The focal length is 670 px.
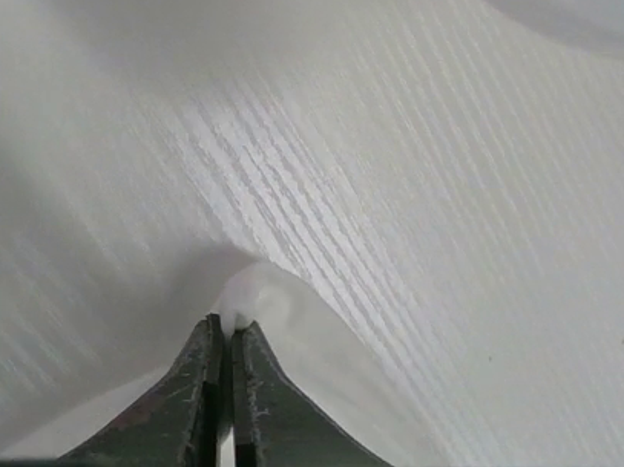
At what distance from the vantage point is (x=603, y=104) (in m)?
0.19

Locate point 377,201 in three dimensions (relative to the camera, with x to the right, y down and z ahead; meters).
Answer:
(0.016, -0.008, 0.171)

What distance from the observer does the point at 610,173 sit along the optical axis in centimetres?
19.5

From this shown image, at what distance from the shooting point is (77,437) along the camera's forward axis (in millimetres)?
153

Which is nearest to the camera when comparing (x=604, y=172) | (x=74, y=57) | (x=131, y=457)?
(x=131, y=457)

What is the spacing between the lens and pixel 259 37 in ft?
0.51

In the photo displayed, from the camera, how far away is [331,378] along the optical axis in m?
0.17

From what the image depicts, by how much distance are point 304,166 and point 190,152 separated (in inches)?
1.11

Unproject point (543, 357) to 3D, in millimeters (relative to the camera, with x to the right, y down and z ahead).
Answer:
(65, 36, 196)

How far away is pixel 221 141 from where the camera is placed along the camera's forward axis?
0.509 ft

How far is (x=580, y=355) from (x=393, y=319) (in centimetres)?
6.2

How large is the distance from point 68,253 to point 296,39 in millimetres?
73

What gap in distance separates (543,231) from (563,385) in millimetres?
47

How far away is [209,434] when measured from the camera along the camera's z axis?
84 mm

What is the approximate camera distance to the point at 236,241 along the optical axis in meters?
0.16

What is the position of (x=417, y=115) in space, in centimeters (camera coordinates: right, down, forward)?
(2.6, -3.0, 17.2)

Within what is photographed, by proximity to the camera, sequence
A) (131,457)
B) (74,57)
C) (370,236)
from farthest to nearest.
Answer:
(370,236) > (74,57) > (131,457)

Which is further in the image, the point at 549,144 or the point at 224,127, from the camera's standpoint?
the point at 549,144

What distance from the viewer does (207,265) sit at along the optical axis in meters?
0.16

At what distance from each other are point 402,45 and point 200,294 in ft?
0.26

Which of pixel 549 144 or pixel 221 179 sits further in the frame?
pixel 549 144

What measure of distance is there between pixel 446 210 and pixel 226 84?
0.219 ft
